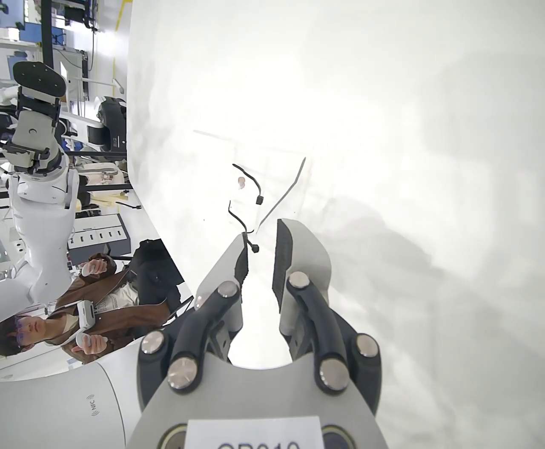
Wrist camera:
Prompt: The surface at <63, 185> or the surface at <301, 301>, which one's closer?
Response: the surface at <301, 301>

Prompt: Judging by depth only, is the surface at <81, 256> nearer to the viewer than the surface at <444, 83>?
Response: no

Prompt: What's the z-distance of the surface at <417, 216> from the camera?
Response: about 105 millimetres

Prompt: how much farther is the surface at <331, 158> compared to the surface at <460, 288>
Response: about 35 millimetres

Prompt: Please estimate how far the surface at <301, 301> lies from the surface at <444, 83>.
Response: about 117 millimetres

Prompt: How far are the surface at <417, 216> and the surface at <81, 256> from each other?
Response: about 3053 millimetres

